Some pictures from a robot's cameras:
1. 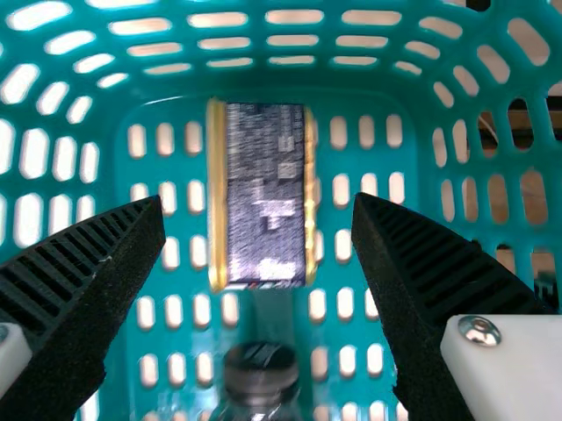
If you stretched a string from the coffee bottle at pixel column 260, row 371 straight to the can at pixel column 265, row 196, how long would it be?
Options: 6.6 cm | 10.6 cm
10.6 cm

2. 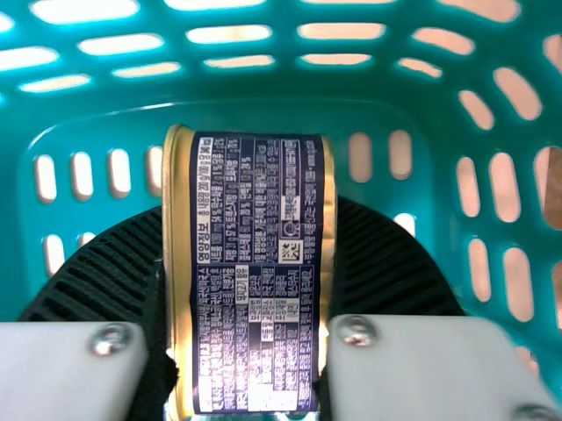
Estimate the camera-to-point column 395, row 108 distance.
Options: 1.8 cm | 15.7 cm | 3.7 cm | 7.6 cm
15.7 cm

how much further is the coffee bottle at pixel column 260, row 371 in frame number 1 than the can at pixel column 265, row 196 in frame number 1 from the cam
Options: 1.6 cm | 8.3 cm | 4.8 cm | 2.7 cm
2.7 cm

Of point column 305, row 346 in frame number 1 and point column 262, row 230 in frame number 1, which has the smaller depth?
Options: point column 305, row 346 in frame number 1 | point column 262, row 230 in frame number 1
point column 262, row 230 in frame number 1

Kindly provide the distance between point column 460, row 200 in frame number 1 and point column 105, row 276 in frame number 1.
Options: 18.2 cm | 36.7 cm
18.2 cm

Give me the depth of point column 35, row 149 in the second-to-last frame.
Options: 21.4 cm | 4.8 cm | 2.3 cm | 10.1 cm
21.4 cm

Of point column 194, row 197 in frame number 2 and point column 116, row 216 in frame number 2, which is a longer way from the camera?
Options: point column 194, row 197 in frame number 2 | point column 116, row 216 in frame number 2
point column 116, row 216 in frame number 2

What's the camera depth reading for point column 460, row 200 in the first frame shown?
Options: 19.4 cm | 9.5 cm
19.4 cm

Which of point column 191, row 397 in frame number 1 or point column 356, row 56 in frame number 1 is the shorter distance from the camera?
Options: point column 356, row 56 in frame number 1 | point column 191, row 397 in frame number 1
point column 356, row 56 in frame number 1

